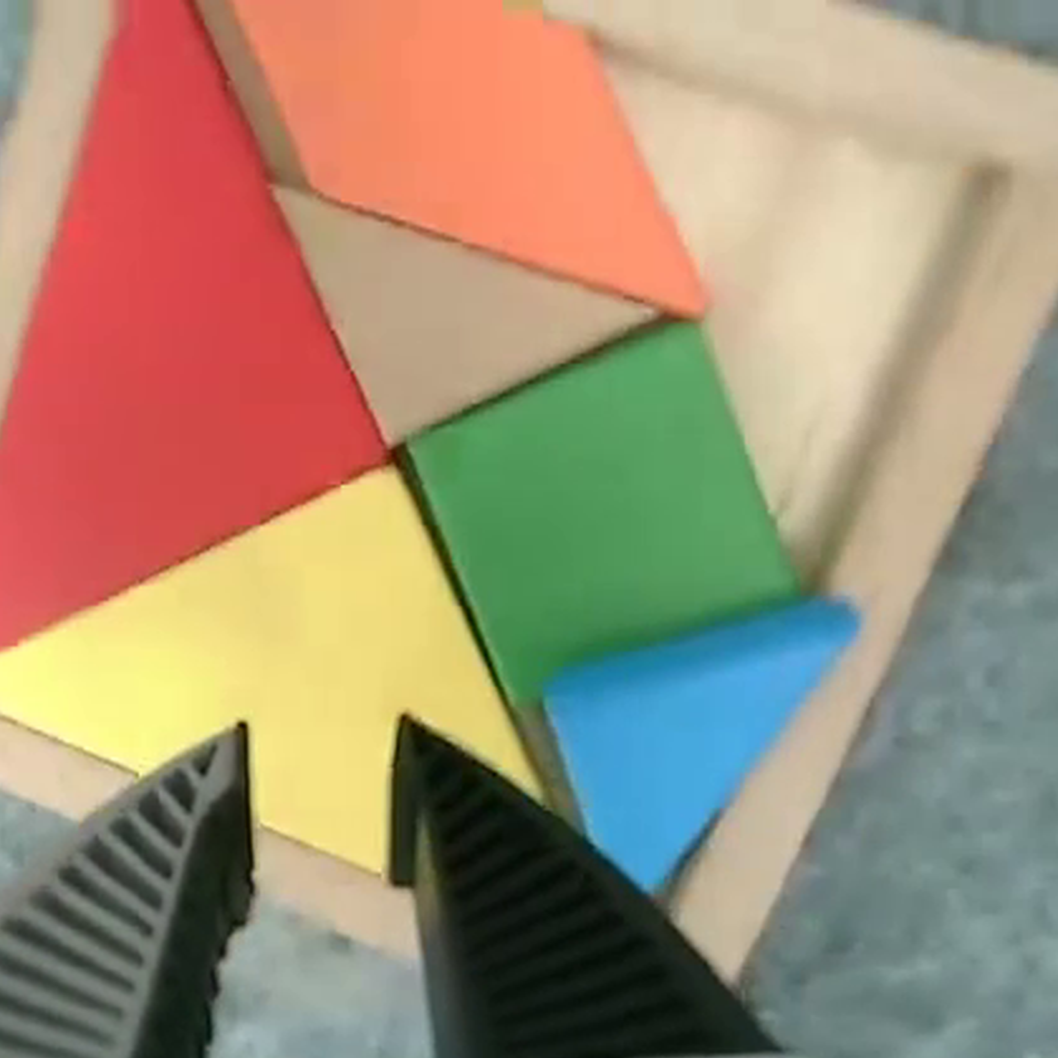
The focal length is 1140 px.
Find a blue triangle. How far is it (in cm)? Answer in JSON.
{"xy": [685, 720], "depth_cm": 13.6}
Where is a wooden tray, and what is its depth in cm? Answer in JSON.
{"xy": [1031, 218], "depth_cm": 12.0}
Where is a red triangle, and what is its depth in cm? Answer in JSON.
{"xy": [170, 380], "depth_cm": 14.2}
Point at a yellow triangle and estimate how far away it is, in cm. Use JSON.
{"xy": [256, 657], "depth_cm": 14.6}
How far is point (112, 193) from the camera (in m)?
0.140
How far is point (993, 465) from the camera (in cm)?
13.2
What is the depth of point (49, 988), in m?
0.087
